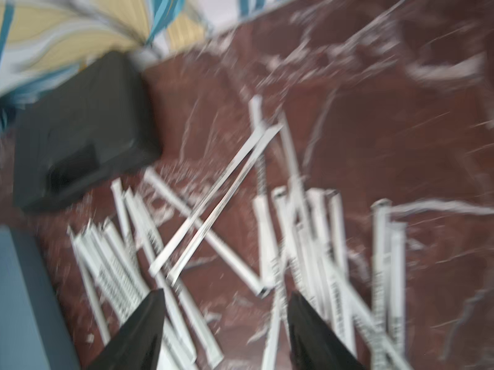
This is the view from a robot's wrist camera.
<question>Left of the end effector or right of it, where's the shallow blue-grey plastic storage box at (x=0, y=328)?</question>
<answer>left</answer>
<question>What is the vertical displacement of the shallow blue-grey plastic storage box at (x=0, y=328) from the gripper axis in the gripper frame? (Unit: cm) Positive means up.</question>
<answer>-23.7</answer>
<question>How far does the hand have to reach forward to get level with the shallow blue-grey plastic storage box at (x=0, y=328)? (Unit: cm)</question>
<answer>12.3</answer>
